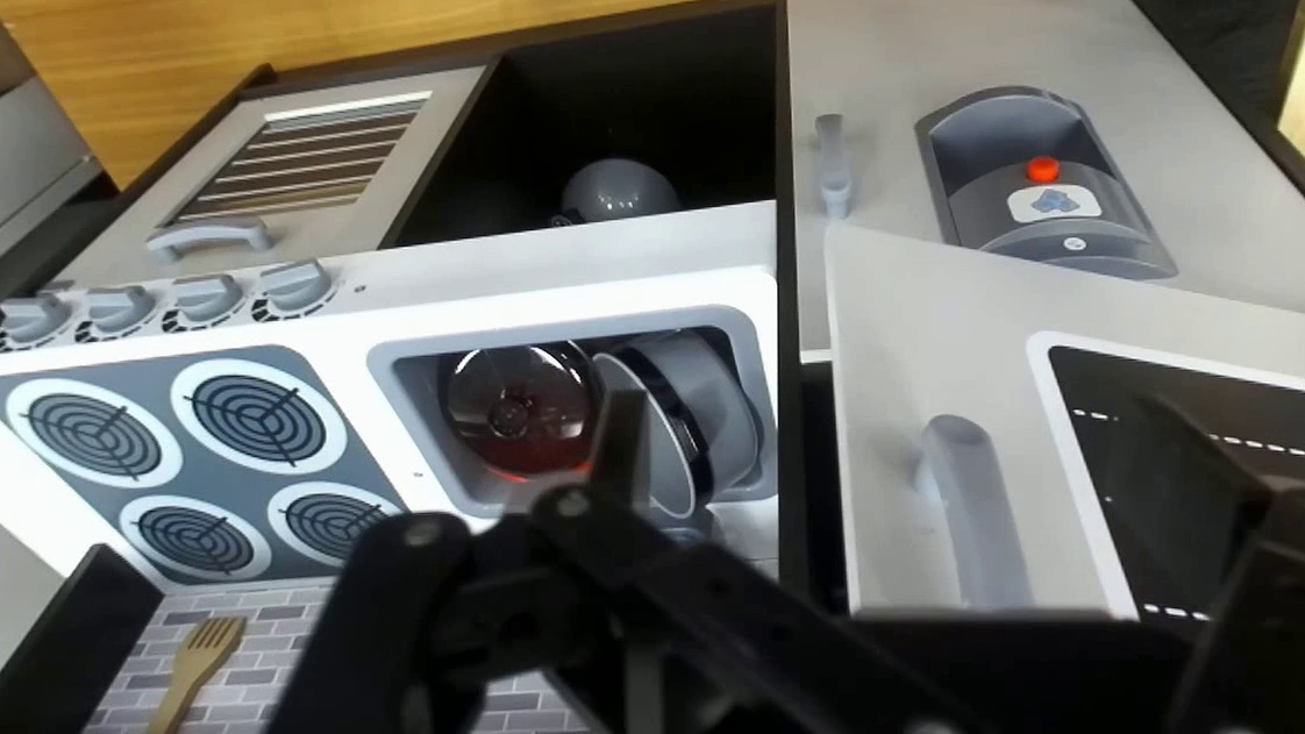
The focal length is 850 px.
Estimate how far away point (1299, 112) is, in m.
0.612
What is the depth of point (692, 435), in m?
0.526
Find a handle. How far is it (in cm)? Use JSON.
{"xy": [242, 229], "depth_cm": 64.6}
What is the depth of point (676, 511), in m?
0.578
